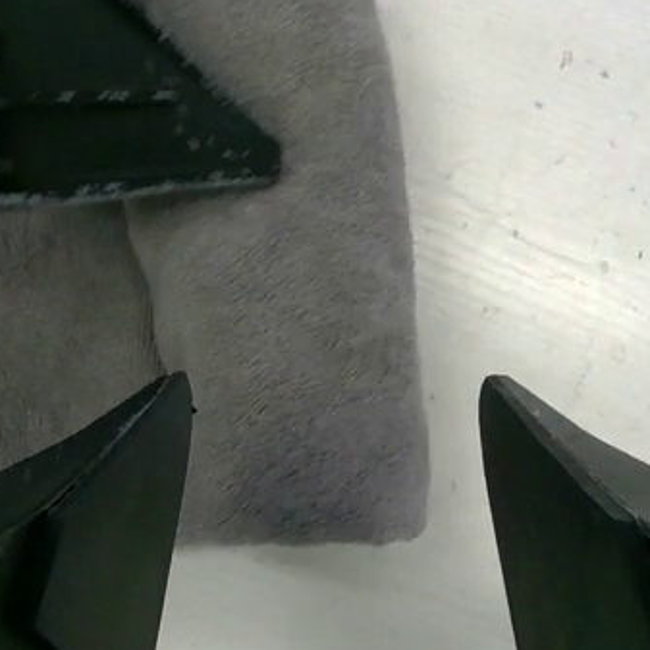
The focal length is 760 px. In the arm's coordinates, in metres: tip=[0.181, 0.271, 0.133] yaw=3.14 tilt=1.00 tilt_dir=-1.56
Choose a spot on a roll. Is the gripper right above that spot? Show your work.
Roll: at (278, 272)
Spot straight below the gripper: (339, 395)
Offset right in the image ≈ -0.016 m
Offset up in the image ≈ 0.033 m
Image right, in the arm's axes = (cos(yaw), sin(yaw)) = (cos(3.14), sin(3.14)) = (-1.000, 0.002)
Image up, in the arm's axes = (-sin(yaw), cos(yaw)) = (-0.002, -1.000)
Move = offset right · image right + offset up · image up = -0.016 · (-1.000, 0.002) + 0.033 · (-0.002, -1.000) = (0.016, -0.033) m
Goal = tip + move = (0.181, 0.271) + (0.016, -0.033) = (0.197, 0.238) m
Length of the move = √(0.016² + (-0.033)²) = 0.037 m
Lined up (within 0.02 m)? 0.037 ≥ 0.02, so no
